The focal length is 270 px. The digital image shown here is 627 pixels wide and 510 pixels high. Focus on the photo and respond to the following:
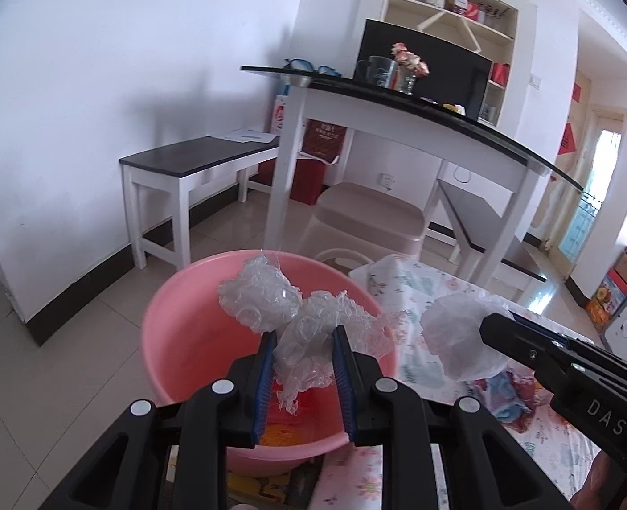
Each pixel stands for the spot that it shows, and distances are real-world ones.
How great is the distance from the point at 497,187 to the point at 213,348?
1.882 m

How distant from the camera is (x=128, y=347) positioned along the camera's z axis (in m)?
0.662

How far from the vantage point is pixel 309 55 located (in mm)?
1499

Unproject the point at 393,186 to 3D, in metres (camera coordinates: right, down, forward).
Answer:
(0.548, -0.471, 1.797)

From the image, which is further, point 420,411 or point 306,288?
point 306,288

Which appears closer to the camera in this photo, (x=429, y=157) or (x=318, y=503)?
(x=318, y=503)

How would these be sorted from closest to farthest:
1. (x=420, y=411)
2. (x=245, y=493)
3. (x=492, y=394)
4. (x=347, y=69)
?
(x=420, y=411) < (x=492, y=394) < (x=245, y=493) < (x=347, y=69)

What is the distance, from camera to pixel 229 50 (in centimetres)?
100.3

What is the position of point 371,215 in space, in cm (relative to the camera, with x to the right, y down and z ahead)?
(13.4, -9.1, 62.4)

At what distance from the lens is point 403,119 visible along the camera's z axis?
21.29 inches

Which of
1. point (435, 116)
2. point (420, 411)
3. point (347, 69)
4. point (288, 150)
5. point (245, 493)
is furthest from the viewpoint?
point (347, 69)

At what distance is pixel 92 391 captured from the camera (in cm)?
50.2

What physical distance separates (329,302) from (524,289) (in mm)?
877

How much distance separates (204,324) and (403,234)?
0.449m

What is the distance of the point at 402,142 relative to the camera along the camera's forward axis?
571mm

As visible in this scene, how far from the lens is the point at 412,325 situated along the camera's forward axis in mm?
311

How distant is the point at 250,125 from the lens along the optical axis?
1499mm

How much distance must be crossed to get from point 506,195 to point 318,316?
1.965 metres

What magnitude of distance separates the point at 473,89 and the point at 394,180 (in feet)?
2.767

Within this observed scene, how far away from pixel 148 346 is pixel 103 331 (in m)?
0.760

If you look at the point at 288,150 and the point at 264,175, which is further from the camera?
the point at 264,175

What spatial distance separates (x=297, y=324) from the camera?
4.39 inches

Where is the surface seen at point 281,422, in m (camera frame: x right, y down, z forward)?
(-0.041, 0.222, 0.315)
